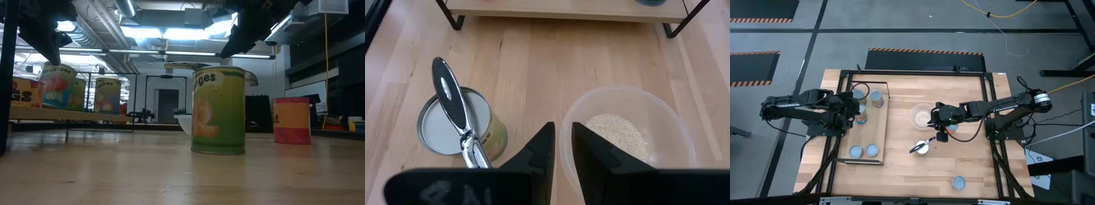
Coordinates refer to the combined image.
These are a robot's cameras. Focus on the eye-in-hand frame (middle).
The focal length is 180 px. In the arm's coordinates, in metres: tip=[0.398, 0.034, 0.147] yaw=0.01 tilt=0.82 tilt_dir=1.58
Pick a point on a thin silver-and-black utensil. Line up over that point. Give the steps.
Thin silver-and-black utensil: at (456, 111)
Where the gripper would land: (557, 161)
Offset right in the picture ≈ -0.091 m
Offset up in the picture ≈ 0.033 m
Picture right, in the arm's axes = (cos(yaw), sin(yaw)) = (cos(0.01), sin(0.01)) = (1.000, 0.010)
Picture up, in the arm's axes = (-sin(yaw), cos(yaw)) = (-0.010, 1.000)
Move = offset right · picture right + offset up · picture up = -0.091 · (1.000, 0.010) + 0.033 · (-0.010, 1.000) = (-0.091, 0.032) m
New position = tip + move = (0.398, 0.034) + (-0.091, 0.032) = (0.307, 0.066) m
Length of the move = √((-0.091)² + 0.032²) = 0.096 m
Lined up before moving (within 0.02 m)? 0.096 ≥ 0.02, so no
